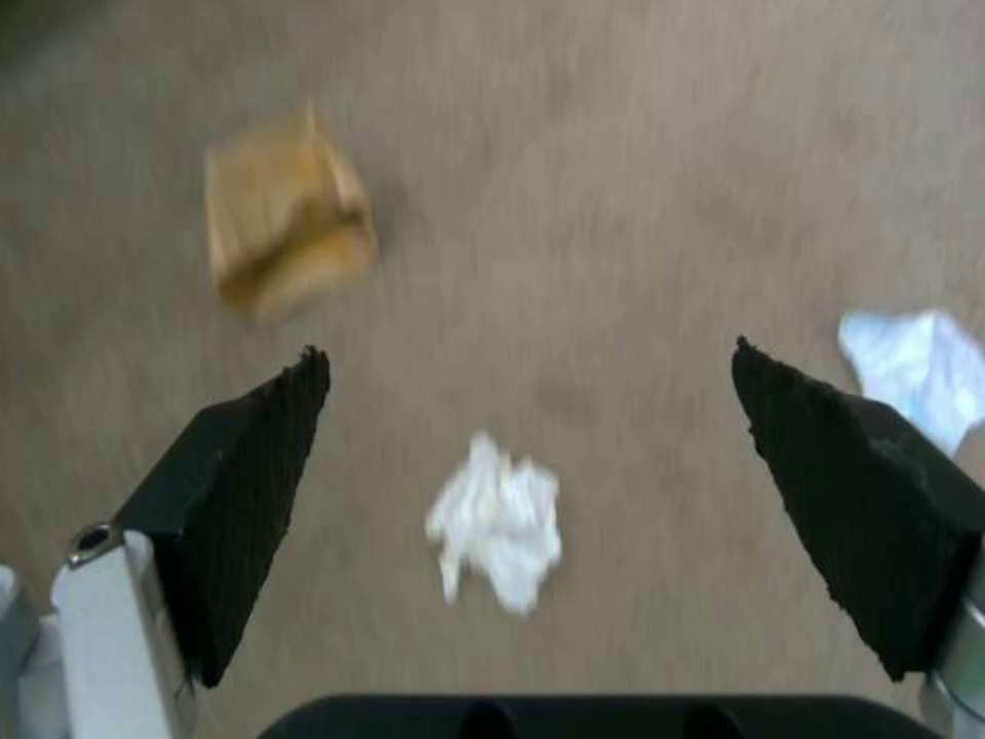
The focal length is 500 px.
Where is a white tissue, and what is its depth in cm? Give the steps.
Position in the image: (498, 528)
Edges: (435, 499), (553, 568)
Size in the image = sqrt((553 - 435)^2 + (568 - 499)^2) = 137 px
Actual size: about 11.5 cm
Depth = focal length * actual size / size in the image = 500 * 11.5 / 137 = 42.0 cm
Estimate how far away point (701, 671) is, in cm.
40.9
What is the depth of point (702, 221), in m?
0.553
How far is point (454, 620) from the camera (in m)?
0.427
